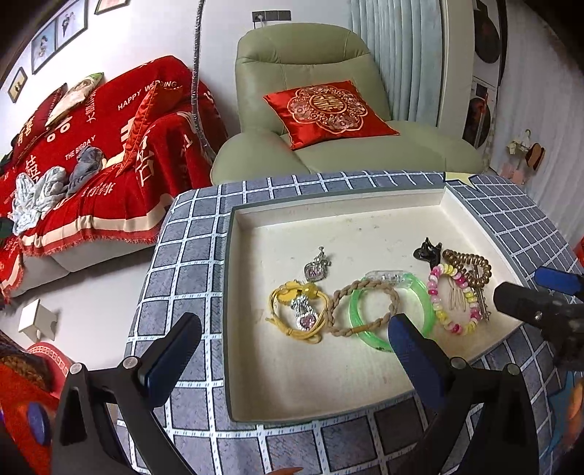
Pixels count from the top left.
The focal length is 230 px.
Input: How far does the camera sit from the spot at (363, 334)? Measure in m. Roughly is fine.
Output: It's 0.16 metres away.
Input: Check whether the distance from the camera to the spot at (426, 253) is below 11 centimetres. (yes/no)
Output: no
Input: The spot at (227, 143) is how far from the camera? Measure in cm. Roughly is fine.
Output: 65 centimetres or so.
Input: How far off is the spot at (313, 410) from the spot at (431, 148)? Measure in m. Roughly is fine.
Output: ~0.85 metres
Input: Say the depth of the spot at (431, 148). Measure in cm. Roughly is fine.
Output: Looks like 65 centimetres.
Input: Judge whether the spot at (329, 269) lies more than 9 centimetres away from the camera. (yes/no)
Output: yes
